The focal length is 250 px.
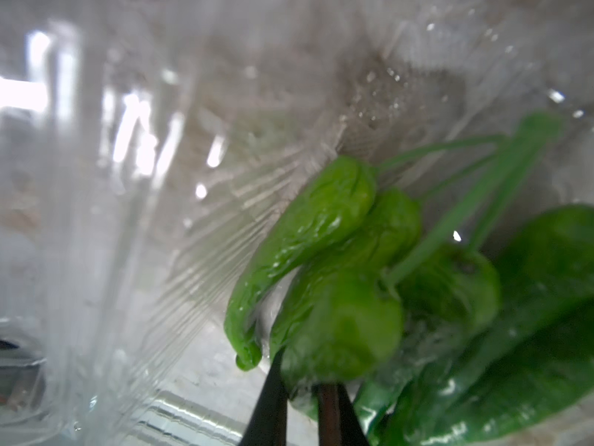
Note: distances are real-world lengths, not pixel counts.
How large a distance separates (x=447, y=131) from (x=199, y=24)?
75 mm

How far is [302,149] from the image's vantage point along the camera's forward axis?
7.8 cm

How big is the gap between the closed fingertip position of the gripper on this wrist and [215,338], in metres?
0.06

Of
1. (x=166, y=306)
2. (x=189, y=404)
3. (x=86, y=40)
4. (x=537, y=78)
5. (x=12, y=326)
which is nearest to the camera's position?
(x=537, y=78)

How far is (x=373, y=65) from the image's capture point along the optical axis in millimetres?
64

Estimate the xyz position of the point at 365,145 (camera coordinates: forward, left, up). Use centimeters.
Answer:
(7.3, -2.0, 2.1)

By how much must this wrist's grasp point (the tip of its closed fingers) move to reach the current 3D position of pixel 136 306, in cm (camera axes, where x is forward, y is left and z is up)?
(4.0, 8.8, 0.9)

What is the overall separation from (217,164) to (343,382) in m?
0.08

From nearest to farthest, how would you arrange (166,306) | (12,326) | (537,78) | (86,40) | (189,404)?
(537,78), (86,40), (166,306), (189,404), (12,326)

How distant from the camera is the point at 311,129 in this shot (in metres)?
0.07

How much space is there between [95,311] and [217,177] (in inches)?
4.85

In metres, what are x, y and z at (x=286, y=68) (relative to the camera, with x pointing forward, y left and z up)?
(0.070, 0.003, 0.040)

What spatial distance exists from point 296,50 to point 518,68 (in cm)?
5.4

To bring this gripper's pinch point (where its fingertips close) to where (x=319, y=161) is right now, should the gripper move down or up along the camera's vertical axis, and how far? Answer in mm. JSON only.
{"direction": "up", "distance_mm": 68}

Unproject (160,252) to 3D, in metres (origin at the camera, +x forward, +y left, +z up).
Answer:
(0.114, 0.061, -0.012)

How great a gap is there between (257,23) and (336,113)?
0.03m

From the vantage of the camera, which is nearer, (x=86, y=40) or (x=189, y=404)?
(x=86, y=40)

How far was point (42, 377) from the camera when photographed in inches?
7.85

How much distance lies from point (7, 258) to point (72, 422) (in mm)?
167

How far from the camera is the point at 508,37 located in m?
0.06

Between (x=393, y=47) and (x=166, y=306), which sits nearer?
(x=393, y=47)

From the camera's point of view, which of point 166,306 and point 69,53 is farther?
point 166,306

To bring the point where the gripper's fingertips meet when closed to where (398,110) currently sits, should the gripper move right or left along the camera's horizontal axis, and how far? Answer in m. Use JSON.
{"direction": "right", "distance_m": 0.025}

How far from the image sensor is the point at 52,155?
10.7 centimetres

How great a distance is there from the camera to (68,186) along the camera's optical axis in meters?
0.11

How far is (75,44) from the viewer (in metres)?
0.08

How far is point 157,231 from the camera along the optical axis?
109mm
